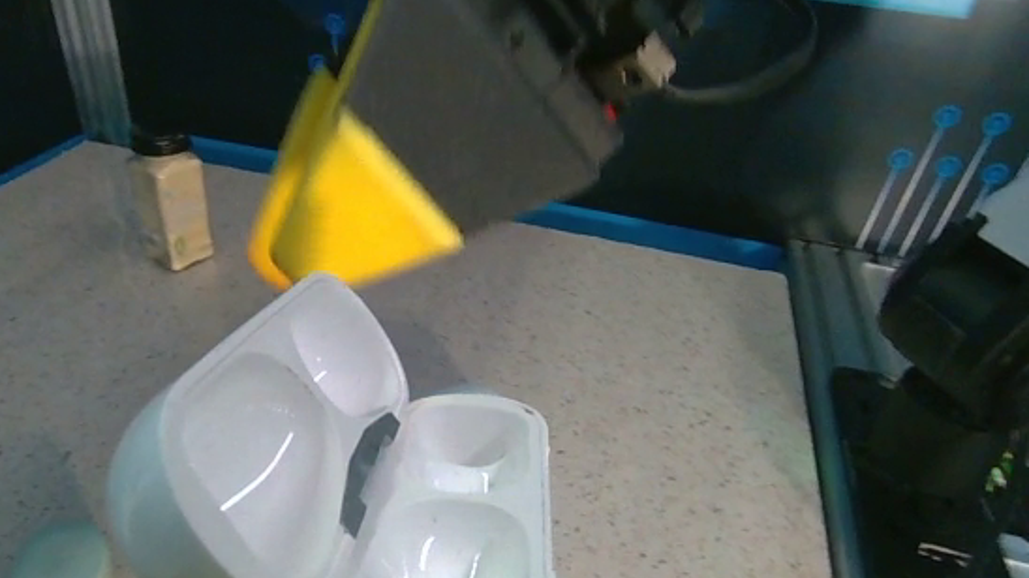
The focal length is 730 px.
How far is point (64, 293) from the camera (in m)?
0.542
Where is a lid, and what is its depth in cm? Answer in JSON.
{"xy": [230, 492], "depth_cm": 5.7}
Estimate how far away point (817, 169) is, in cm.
64.1
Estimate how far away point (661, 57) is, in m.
0.164
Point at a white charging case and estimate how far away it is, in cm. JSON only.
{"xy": [280, 485], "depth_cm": 6.4}
